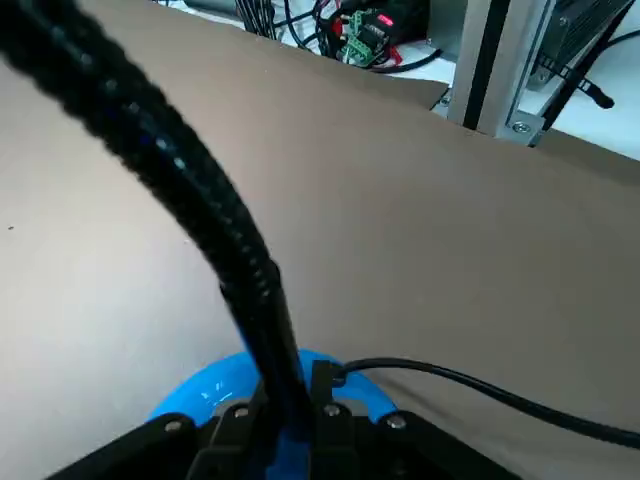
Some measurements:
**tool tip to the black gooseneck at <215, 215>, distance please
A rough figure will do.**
The black gooseneck at <215, 215> is 12 centimetres away.

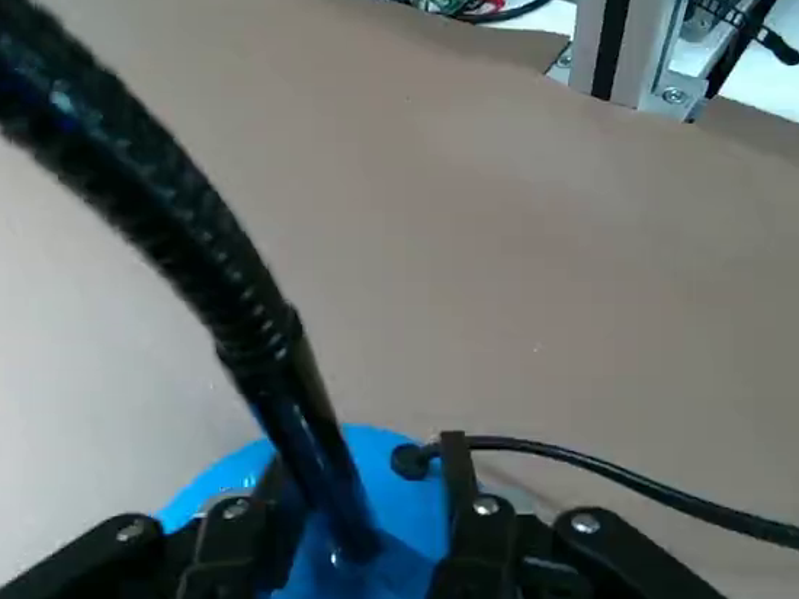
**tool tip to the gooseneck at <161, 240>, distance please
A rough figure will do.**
The gooseneck at <161, 240> is 12 centimetres away.

